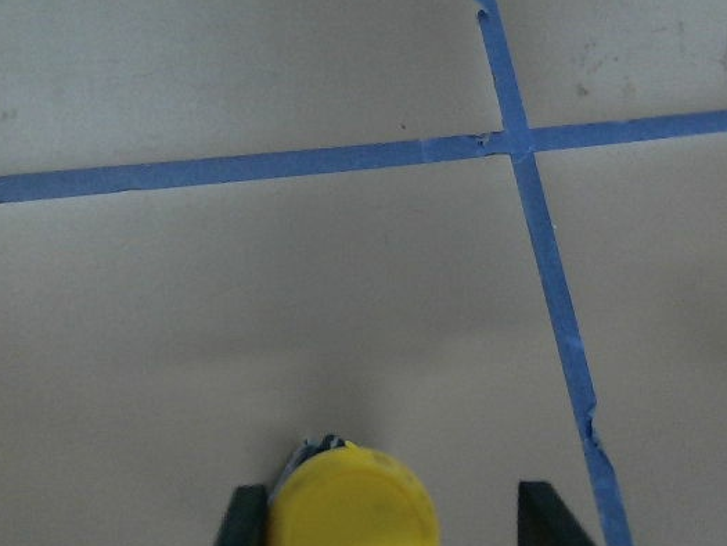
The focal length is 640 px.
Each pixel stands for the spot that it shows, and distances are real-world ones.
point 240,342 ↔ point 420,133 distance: 10.7 cm
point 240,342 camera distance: 22.1 cm
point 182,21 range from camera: 25.0 cm
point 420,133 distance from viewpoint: 25.4 cm
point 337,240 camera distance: 23.7 cm
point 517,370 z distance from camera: 23.5 cm
